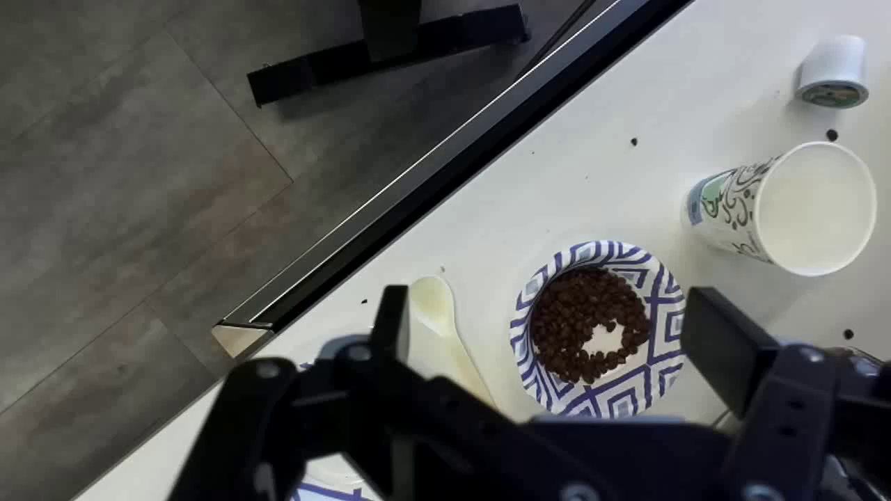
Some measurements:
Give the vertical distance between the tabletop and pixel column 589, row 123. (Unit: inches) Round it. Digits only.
0
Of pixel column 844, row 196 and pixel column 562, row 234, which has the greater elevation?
pixel column 844, row 196
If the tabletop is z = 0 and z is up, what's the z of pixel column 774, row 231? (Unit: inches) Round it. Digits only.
4
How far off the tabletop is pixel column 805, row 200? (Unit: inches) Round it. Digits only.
4
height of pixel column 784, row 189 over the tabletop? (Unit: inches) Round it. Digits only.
4
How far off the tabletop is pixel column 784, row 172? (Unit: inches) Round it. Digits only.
4
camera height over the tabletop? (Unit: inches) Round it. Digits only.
17
